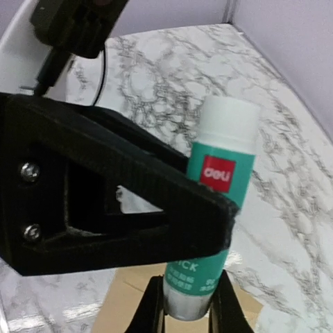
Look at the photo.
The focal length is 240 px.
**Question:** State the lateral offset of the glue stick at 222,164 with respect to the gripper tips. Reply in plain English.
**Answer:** Seen from the wrist camera, the glue stick at 222,164 is offset from the fingertips by 0.4 inches to the right.

